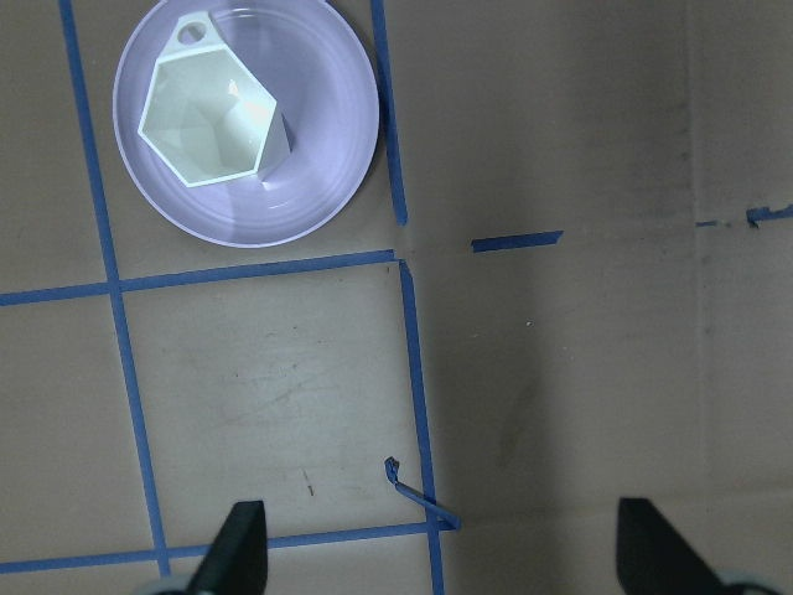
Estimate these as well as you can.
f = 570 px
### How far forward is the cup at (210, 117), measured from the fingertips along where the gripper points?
29 cm in the pointing direction.

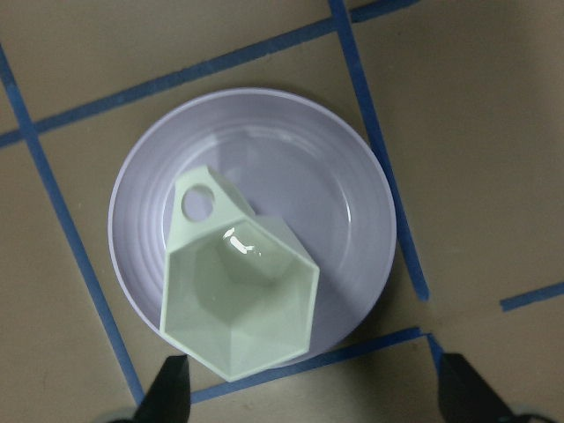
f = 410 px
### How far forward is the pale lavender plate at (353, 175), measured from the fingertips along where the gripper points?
13 cm in the pointing direction.

